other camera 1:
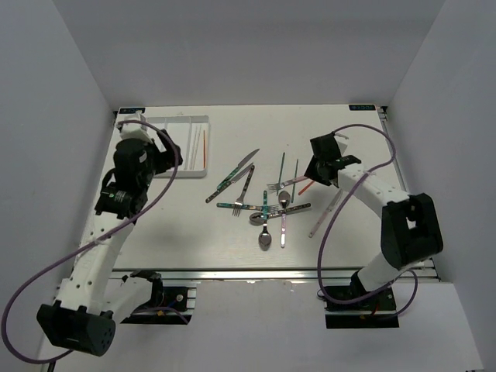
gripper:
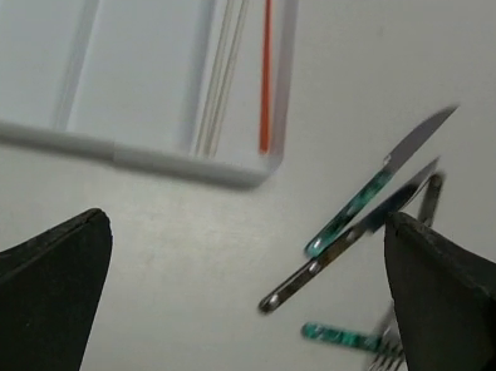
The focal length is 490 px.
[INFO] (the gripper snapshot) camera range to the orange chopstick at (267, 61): 467 millimetres
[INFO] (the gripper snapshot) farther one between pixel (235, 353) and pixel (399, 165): Pixel (399, 165)
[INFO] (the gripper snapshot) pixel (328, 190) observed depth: 451 millimetres
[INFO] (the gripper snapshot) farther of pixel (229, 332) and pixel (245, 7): Pixel (245, 7)
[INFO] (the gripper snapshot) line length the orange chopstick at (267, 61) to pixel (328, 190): 136 millimetres
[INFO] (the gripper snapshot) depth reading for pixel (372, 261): 444 millimetres
